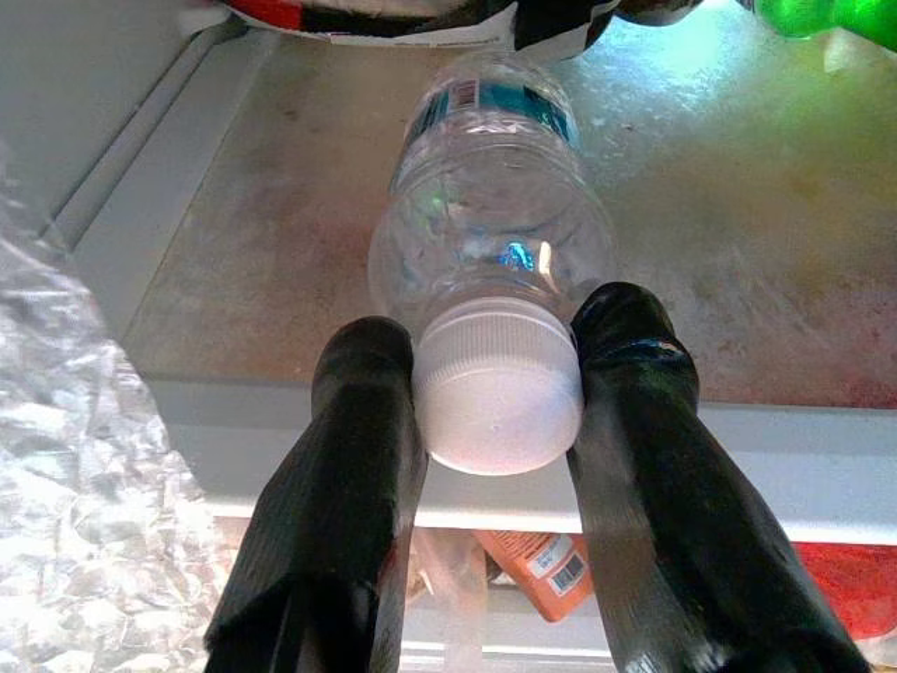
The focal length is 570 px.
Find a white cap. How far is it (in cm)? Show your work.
Position in the image: (496, 365)
Edge pixels: (498, 297), (498, 474)
Size in the image = 474 - 297 = 177 px
True size ≈ 2.9 cm
Depth = focal length · true size / size in the image = 570 · 2.9 / 177 = 9.3 cm
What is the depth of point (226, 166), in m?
0.220
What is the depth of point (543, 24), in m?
0.258
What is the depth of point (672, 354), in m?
0.087
